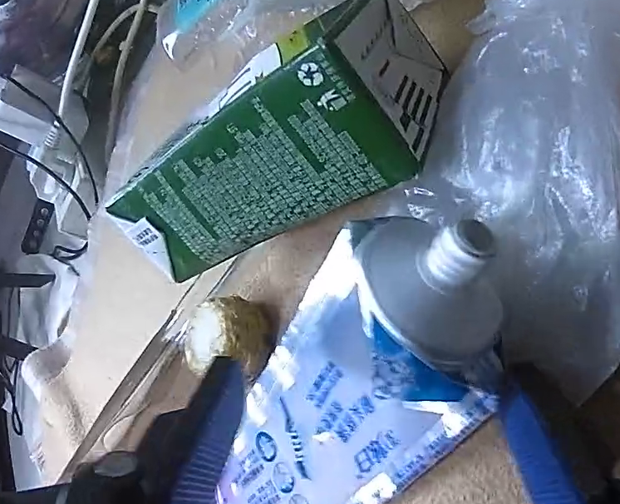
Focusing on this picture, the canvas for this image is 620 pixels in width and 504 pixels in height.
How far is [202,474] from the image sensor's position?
3.60 inches

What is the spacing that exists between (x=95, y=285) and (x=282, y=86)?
10.30 inches

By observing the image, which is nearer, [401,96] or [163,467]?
[163,467]

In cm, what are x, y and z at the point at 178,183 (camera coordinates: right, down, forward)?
(-3.9, -2.0, 14.7)

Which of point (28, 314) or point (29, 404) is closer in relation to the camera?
point (29, 404)

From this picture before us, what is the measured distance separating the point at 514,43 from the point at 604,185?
0.040 metres

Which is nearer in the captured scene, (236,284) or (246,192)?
(246,192)

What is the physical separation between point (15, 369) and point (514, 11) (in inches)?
22.91

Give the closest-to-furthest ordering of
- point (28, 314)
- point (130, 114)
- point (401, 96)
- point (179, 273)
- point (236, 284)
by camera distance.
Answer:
point (401, 96), point (179, 273), point (236, 284), point (130, 114), point (28, 314)

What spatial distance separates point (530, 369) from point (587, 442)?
0.027m

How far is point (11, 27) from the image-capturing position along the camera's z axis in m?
0.463

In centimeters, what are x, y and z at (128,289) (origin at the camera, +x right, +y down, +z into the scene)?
(-10.7, 2.3, 28.9)

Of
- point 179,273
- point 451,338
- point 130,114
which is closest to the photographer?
point 451,338

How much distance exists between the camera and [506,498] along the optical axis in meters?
0.109

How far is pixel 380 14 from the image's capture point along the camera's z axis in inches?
5.15

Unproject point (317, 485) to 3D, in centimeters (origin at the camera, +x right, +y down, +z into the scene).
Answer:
(0.1, 7.3, 14.9)

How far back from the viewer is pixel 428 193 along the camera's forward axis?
0.123m

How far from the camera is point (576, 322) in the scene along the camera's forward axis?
10.0 cm

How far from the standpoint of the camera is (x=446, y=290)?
9.9 cm

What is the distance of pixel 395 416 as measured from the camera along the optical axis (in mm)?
128

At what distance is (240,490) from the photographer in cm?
17.6

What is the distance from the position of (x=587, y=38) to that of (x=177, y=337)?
0.201 metres
